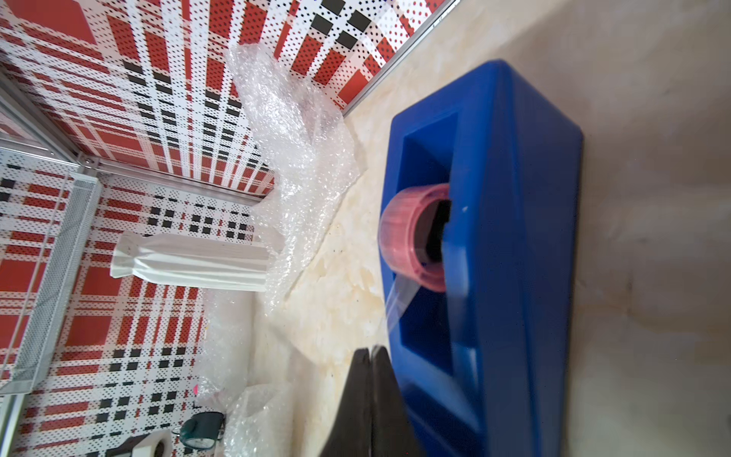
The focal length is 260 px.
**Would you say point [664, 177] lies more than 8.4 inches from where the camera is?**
nope

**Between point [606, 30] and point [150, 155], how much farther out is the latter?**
approx. 21.2 inches

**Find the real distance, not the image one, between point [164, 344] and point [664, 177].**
approx. 39.2 inches

